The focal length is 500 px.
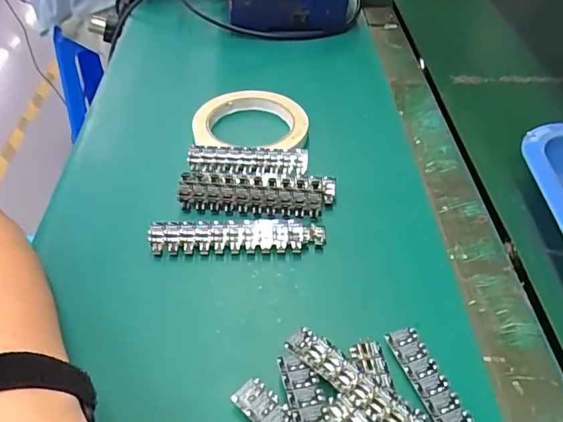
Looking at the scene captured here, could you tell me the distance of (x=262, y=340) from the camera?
0.305 metres

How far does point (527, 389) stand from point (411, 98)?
31.5 cm

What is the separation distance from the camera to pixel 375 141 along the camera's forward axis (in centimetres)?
47.3

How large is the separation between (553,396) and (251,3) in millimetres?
479

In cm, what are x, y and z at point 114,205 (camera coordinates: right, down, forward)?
(-31.5, -1.1, 93.1)

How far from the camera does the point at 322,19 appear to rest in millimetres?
601

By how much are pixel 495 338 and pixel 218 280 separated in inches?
7.27

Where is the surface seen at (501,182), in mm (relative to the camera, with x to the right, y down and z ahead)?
(187, -24, 422)

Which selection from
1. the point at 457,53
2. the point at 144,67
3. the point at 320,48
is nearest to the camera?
the point at 320,48

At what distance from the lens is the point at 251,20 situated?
575 mm

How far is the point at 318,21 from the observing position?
60.2 cm

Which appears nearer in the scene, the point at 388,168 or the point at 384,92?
the point at 388,168

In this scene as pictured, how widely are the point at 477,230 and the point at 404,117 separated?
158mm

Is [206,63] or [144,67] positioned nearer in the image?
[206,63]

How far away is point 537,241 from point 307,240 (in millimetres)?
178

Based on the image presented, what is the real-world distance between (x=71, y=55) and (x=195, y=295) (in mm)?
1190

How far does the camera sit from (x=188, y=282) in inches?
13.45

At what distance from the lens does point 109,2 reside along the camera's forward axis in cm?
107.2

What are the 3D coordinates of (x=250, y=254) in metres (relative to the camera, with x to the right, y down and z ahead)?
(-0.022, 0.031, 0.355)

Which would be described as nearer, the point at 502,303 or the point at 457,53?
the point at 502,303

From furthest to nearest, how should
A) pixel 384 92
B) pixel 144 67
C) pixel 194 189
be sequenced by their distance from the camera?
pixel 144 67 > pixel 384 92 > pixel 194 189

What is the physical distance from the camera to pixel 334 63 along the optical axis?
55.4cm

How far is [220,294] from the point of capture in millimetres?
334
